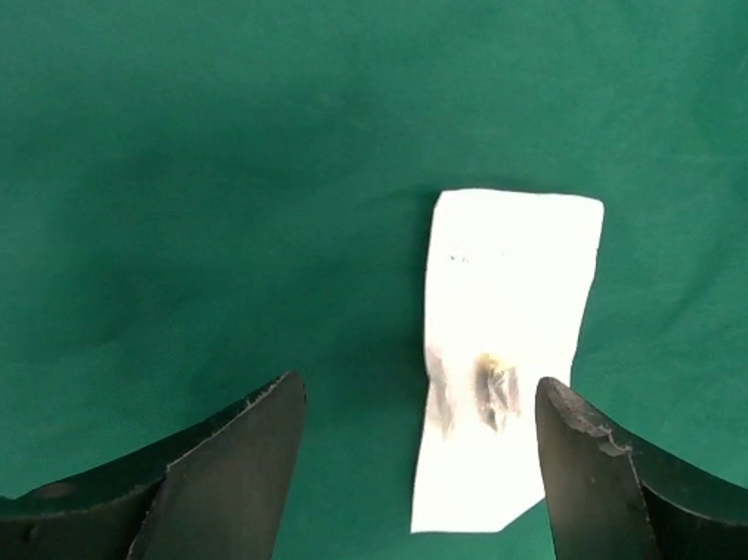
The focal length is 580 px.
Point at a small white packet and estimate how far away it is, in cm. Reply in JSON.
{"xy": [512, 254], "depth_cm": 17.1}
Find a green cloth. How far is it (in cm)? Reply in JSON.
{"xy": [216, 148], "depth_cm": 14.4}
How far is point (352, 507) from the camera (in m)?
0.185
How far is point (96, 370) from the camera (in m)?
0.150
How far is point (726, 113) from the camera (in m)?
0.186
